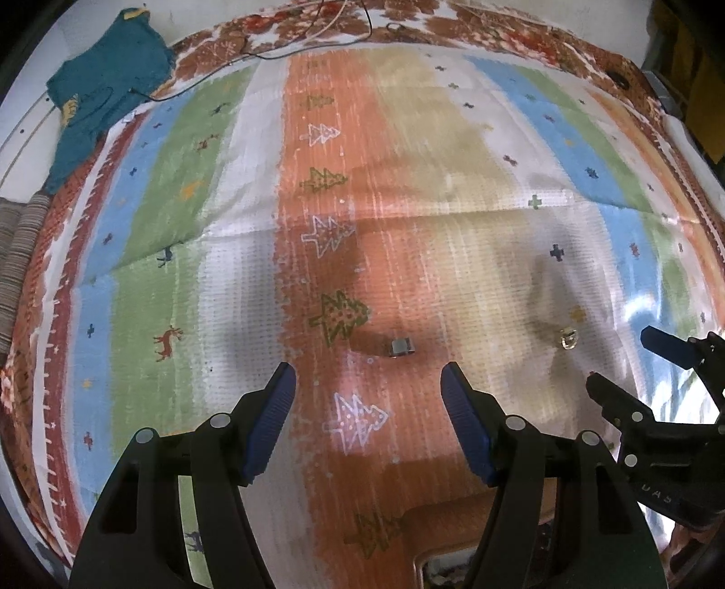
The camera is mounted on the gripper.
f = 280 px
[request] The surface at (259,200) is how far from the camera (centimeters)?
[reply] 21.9 cm
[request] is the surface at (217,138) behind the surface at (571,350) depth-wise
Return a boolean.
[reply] True
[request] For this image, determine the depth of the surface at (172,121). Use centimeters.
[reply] 28.8 cm
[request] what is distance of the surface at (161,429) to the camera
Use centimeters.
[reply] 15.0 cm
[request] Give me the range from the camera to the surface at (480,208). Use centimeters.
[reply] 21.5 cm
